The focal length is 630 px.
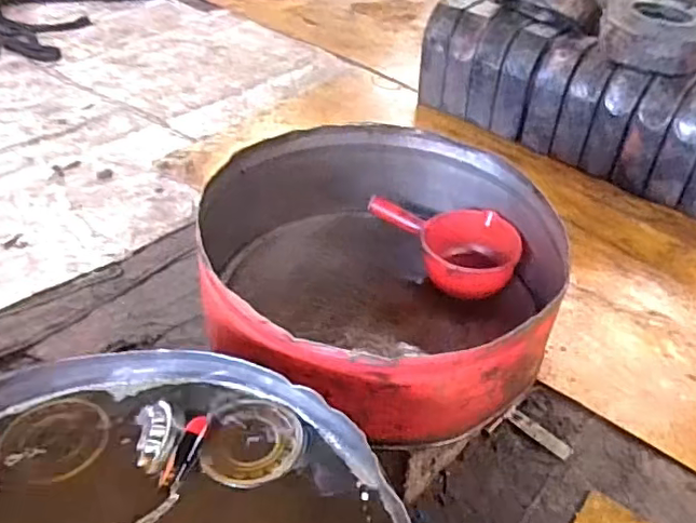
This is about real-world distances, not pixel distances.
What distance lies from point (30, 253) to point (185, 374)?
2.541 ft

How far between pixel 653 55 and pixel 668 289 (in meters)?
0.585

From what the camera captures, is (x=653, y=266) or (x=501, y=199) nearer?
(x=501, y=199)

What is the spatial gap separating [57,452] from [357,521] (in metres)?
0.317

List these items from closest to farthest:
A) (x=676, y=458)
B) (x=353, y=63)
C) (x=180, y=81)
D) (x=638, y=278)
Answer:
1. (x=676, y=458)
2. (x=638, y=278)
3. (x=180, y=81)
4. (x=353, y=63)

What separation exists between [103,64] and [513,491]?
167.4cm

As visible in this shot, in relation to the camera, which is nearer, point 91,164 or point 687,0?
point 91,164

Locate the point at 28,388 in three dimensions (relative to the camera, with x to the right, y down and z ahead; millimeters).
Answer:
(-337, 138, 707)

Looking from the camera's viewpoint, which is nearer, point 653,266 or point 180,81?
point 653,266

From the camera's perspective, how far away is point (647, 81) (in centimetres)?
153.0

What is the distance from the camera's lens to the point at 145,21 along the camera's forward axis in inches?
86.82

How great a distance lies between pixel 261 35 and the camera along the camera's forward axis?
215.1 cm

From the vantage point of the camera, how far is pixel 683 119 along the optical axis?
1.478 meters

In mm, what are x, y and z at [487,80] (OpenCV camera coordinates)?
(390, -492, 1745)

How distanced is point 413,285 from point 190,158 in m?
0.803

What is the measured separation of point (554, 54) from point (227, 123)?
2.970 ft

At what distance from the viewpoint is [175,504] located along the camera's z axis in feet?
2.093

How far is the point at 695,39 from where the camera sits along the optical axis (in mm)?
1501

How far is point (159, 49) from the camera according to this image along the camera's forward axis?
206.8cm

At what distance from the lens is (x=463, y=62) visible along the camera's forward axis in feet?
5.841

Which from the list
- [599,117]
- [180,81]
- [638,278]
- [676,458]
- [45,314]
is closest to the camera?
[676,458]

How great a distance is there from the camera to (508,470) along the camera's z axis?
3.324 feet

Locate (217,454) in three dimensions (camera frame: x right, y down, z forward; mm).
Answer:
(-136, 207, 679)
